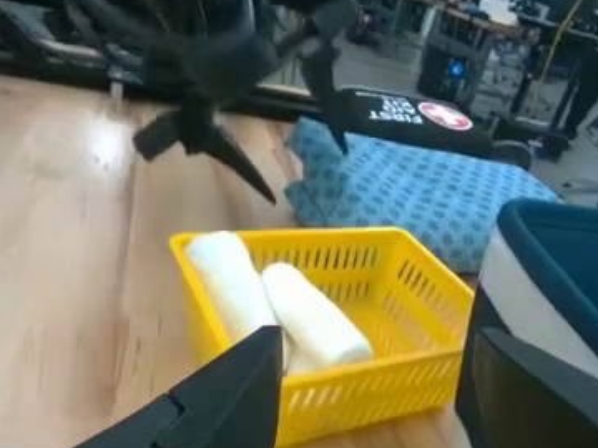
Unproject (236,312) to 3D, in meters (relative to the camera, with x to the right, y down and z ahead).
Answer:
(-0.029, 0.043, 0.261)

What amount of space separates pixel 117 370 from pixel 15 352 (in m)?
0.05

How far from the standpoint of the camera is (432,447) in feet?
0.86

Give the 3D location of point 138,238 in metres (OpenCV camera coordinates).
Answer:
(-0.109, 0.010, 0.378)

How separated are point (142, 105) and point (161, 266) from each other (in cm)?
32.0

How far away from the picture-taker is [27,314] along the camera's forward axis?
28.9cm

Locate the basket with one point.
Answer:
(376, 342)

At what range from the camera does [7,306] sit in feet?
0.96

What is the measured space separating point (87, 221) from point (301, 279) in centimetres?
17.8

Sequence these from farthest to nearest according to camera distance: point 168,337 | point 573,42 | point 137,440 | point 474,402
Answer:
point 573,42
point 168,337
point 474,402
point 137,440

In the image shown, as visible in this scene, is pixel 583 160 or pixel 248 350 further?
pixel 583 160

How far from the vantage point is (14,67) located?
60.4 cm

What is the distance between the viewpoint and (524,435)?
3.14 inches

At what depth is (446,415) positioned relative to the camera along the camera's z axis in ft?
0.94

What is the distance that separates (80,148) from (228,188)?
0.431 ft

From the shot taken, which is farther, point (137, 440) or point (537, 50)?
point (537, 50)

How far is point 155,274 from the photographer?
345mm

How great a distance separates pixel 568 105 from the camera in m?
3.80
